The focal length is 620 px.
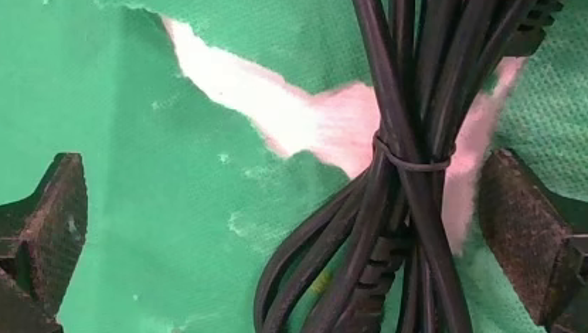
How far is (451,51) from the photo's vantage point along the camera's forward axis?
0.442 feet

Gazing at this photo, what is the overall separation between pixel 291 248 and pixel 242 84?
52mm

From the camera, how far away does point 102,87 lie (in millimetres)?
216

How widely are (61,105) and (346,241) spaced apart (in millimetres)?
123

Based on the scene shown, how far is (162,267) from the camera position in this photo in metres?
0.230

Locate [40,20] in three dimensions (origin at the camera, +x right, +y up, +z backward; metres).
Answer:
(-0.094, 0.054, -0.218)

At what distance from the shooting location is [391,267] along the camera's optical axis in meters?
0.164

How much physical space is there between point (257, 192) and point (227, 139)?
2.0cm

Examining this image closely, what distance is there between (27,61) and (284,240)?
123 mm

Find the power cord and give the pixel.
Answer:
[417, 75]

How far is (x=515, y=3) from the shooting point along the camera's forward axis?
12.8 cm

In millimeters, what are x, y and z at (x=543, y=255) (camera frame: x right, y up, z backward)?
(51, -18, -133)

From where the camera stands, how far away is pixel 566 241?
0.404 feet

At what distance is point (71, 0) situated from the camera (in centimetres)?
20.9

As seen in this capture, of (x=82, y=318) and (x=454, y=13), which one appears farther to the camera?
(x=82, y=318)

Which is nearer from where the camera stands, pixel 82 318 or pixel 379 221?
pixel 379 221

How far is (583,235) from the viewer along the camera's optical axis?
0.405ft
